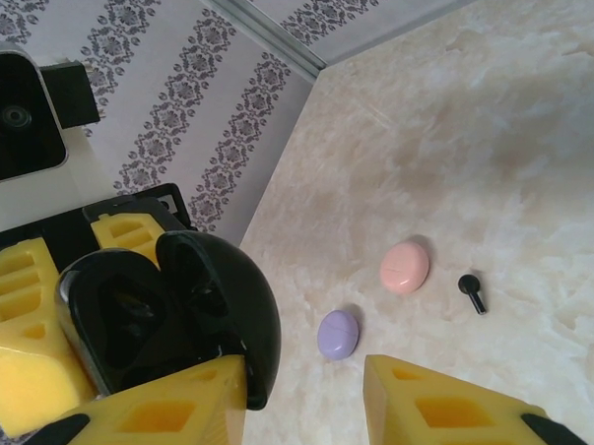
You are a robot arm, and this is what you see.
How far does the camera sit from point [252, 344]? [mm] Maybe 85 mm.
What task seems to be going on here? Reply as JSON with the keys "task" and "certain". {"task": "possibly handling small items on a surface, such as putting a small black piece into an open case", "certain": false}
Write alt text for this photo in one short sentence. Yellow gripper fingers and an open black case above a marble-look surface with small items on it.
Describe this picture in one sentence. A gripper with yellow fingers is seen over a cream marble-look surface holding a pink disc, a purple disc and a small black object with a round head and a stem, with a glossy black open case at the left and patterned wallpaper behind.
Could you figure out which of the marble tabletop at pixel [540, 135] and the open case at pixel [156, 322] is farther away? The marble tabletop.
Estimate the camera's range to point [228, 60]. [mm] Estimated at 752 mm.
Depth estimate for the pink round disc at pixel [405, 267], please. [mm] It's about 338 mm away.
